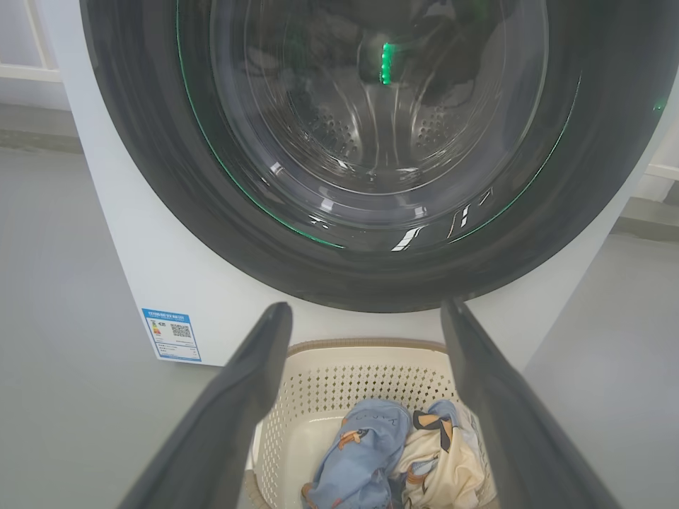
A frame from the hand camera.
camera depth of the point at (478, 189) ... 14 in
estimated 3D distance, the door at (378, 142) to the point at (478, 189) ... 5 in
the door at (378, 142) range from camera ... 15 in
